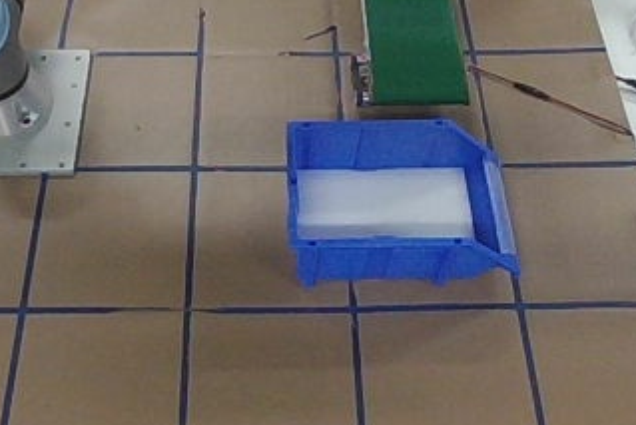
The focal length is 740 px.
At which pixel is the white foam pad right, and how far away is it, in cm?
(395, 200), 111.1 cm
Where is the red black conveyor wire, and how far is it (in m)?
(531, 90), 1.251 m
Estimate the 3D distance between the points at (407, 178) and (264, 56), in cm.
35.6
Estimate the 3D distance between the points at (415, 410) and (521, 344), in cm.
18.1
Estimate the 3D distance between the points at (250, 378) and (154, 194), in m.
0.330
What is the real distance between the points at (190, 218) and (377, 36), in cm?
43.4
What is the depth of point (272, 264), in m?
1.095
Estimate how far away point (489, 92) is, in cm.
124.9
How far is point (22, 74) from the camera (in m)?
1.128
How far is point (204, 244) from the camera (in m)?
1.113
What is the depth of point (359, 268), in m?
1.071
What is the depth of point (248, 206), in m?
1.145
